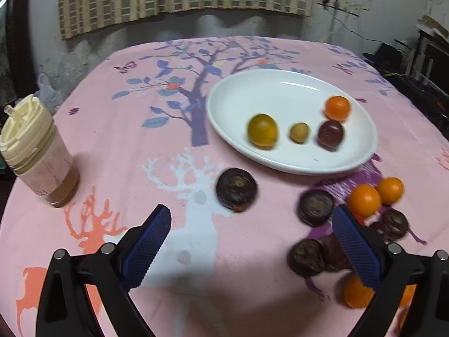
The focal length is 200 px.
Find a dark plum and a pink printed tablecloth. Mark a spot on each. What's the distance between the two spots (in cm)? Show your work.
Dark plum: pixel (330, 134), depth ≈ 23.7 cm
Pink printed tablecloth: pixel (124, 133), depth ≈ 24.8 cm
Offset across the image ≈ 28.6 cm
Depth offset = 24.8 - 23.7 = 1.1 cm
Straight-line distance = √(offset across the image² + depth offset²) = √(28.6² + 1.1²) = 28.6 cm
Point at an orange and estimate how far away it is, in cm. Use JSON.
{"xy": [337, 107], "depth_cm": 28.3}
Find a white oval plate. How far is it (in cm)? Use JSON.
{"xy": [286, 84], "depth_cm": 35.9}
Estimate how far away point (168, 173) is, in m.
0.213
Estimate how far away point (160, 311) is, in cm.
11.0
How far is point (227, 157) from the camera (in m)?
0.237
